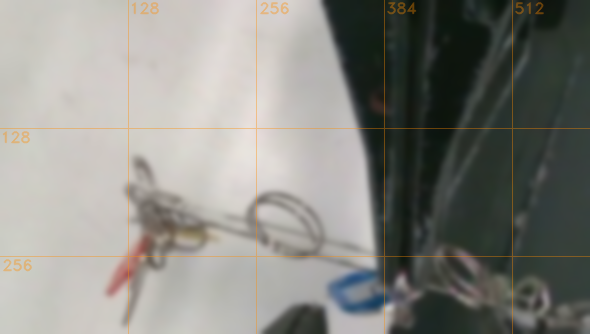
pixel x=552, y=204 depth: 41.8 cm.
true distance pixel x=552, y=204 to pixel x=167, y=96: 25.4 cm.
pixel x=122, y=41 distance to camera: 42.3 cm.
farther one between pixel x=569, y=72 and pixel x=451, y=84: Pixel x=569, y=72.
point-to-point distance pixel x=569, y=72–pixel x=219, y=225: 24.8 cm.
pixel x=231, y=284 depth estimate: 41.4 cm.
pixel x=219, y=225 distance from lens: 41.6 cm.
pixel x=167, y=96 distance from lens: 42.1 cm.
